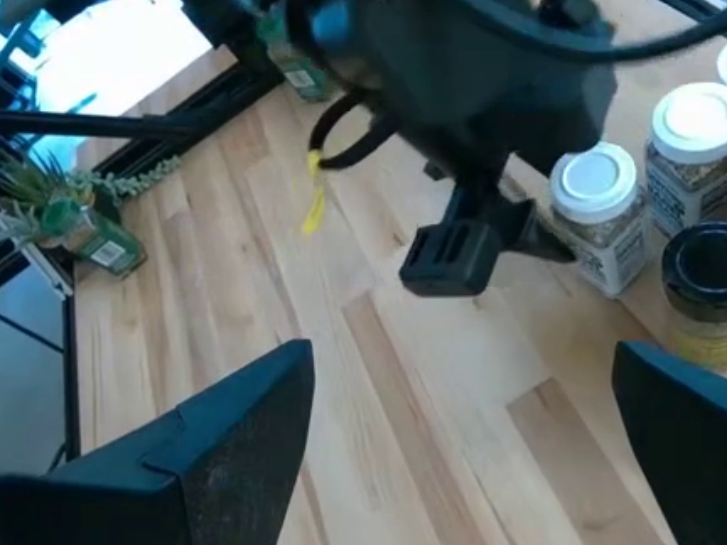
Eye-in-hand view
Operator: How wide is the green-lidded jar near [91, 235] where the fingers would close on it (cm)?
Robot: 5.1
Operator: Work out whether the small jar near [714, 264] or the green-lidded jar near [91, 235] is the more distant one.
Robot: green-lidded jar
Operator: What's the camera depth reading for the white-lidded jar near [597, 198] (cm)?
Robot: 28.3
